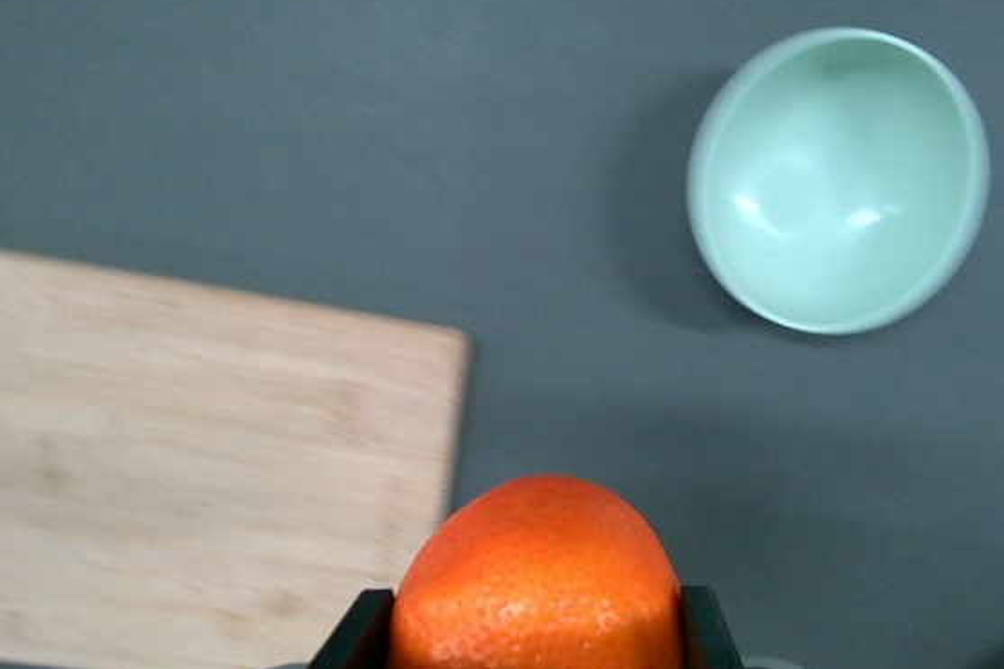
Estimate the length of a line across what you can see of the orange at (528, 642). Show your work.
Real size: about 5.8 cm
Opposite edges: (390, 642), (680, 642)
Size in the image = 680 - 390 = 290 px
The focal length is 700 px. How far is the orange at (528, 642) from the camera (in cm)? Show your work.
Distance = focal length * real size / size in the image = 700 * 5.8 / 290 = 14.0 cm
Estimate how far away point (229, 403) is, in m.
0.372
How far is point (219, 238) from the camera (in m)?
0.362
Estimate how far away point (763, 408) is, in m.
0.397
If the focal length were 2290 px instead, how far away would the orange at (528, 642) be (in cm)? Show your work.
Distance = focal length * real size / size in the image = 2290 * 5.8 / 290 = 45.8 cm
